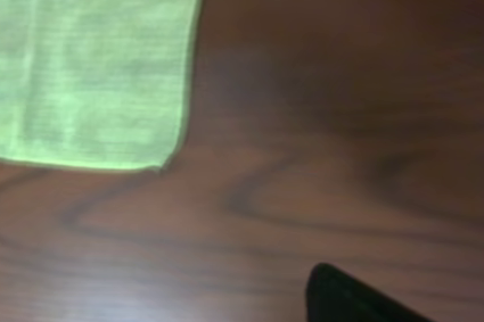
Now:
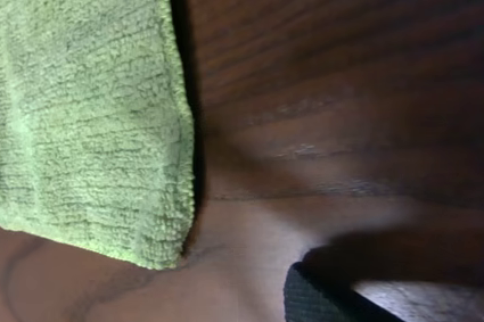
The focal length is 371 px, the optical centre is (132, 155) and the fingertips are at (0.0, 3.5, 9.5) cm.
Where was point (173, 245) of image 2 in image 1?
[167, 160]
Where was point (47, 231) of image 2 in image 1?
[70, 157]
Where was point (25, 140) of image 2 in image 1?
[69, 105]
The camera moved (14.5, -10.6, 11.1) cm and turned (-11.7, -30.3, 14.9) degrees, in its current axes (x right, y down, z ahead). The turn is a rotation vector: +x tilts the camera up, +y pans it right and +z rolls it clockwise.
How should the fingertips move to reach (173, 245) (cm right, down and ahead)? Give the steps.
Match in image 1: (167, 160)
Lens distortion: small
Without the rotation = (167, 160) rotated by (11.7, 30.3, -14.9) degrees = (389, 33)
Disparity in x = 389 - 173 = 216 px
Pixels from centre = 389 - 132 = 257 px
Depth = (focal length * move right - pixels from centre * move ahead) / disparity = (371 * 14.5 - 257 * 11.1) / 216 = (5379.5 - 2852.7) / 216 = 2526.8 / 216 = 11.7 cm
Right of the camera = (x - centre x) * depth / focal length = (173 - 132) * 11.7 / 371 = 1.3 cm
Down from the camera = (y - centre y) * depth / focal length = (245 - 155) * 11.7 / 371 = 2.8 cm
From the fingertips = (right, down, depth) - fingertips = (1.3, 2.8, 11.7) - (0.0, 3.5, 9.5) = (1.3, -0.7, 2.2) cm
Would the fingertips close on that exact spot? no
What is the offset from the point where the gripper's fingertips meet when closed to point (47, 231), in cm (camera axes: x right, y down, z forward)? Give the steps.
Match in image 1: (70, 157)
Lens distortion: small
Without the rotation = (70, 157) rotated by (11.7, 30.3, -14.9) degrees = (264, 67)
Disparity in x = 264 - 47 = 217 px
Pixels from centre = 264 - 132 = 132 px
Depth = (focal length * move right - pixels from centre * move ahead) / disparity = (371 * 14.5 - 132 * 11.1) / 217 = (5379.5 - 1465.2) / 217 = 3914.3 / 217 = 18.0 cm
Right of the camera = (x - centre x) * depth / focal length = (47 - 132) * 18.0 / 371 = -4.1 cm
Down from the camera = (y - centre y) * depth / focal length = (231 - 155) * 18.0 / 371 = 3.7 cm
From the fingertips = (right, down, depth) - fingertips = (-4.1, 3.7, 18.0) - (0.0, 3.5, 9.5) = (-4.1, 0.2, 8.5) cm
Would the fingertips close on that exact spot? no
